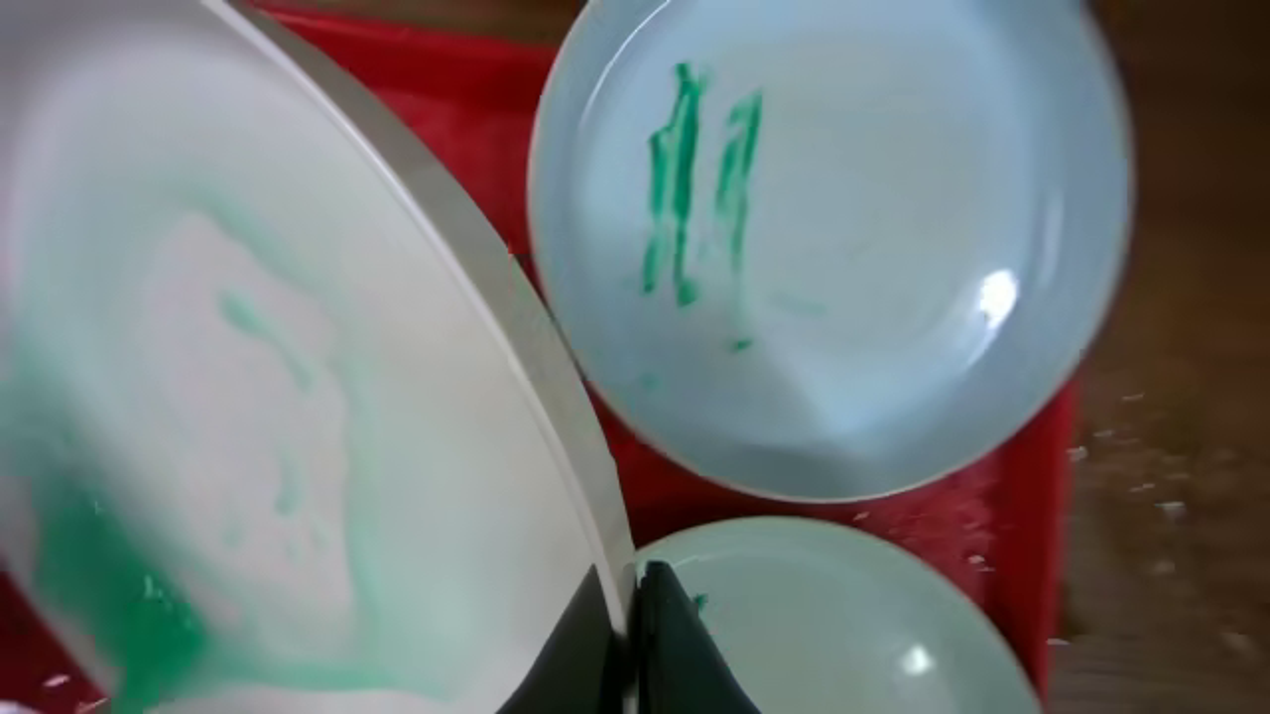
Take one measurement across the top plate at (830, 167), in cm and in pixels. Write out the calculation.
Physical size ≈ 18.9 cm
Edge pixels: (536, 249), (1122, 249)
Size in pixels = 1122 - 536 = 586 px
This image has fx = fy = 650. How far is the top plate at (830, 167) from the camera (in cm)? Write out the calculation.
Distance from the camera = focal length * physical size / size in pixels = 650 * 18.9 / 586 = 21.0 cm
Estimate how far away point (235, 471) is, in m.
0.125
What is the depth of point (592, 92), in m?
0.192
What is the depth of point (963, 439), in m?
0.207
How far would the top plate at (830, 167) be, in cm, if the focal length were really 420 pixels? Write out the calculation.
Distance from the camera = focal length * physical size / size in pixels = 420 * 18.9 / 586 = 13.5 cm
